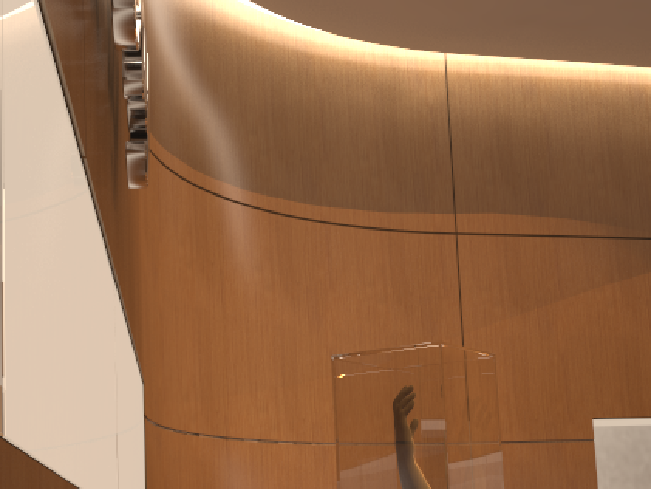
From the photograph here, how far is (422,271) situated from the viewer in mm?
5352

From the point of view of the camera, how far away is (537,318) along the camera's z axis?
5454 millimetres

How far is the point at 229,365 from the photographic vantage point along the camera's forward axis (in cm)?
463

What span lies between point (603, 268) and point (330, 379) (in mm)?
1319

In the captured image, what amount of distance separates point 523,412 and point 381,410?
123 centimetres

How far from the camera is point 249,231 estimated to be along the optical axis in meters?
4.86

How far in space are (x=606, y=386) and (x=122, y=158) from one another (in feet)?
10.5

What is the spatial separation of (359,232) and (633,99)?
141cm

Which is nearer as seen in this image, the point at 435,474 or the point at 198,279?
the point at 435,474

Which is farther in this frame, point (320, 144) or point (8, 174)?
point (320, 144)

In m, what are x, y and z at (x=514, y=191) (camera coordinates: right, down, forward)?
(0.76, -0.21, 5.55)

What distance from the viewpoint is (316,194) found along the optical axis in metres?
5.17

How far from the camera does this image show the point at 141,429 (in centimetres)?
353

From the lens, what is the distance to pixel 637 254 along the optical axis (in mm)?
5647

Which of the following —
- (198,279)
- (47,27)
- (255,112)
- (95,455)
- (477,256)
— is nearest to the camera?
(47,27)

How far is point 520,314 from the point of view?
544cm

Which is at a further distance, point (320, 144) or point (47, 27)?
point (320, 144)

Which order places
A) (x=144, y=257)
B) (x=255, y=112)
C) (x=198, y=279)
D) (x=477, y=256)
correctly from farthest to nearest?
(x=477, y=256)
(x=255, y=112)
(x=198, y=279)
(x=144, y=257)

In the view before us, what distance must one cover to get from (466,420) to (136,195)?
53.4 inches

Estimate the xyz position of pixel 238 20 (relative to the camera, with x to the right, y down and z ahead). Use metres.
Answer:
(-0.31, -0.80, 5.02)

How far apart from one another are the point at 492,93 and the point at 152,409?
7.62 ft

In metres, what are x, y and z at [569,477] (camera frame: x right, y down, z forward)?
(0.96, 0.92, 5.34)

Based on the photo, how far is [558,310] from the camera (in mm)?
5488
